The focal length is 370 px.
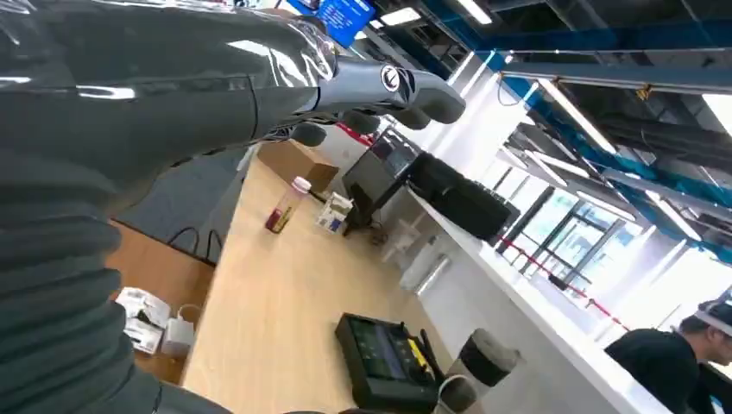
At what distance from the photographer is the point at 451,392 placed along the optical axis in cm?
64.5

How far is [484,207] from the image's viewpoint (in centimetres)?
98.4

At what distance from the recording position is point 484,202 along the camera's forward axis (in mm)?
980

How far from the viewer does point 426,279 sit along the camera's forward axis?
3.619 ft

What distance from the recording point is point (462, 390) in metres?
0.64
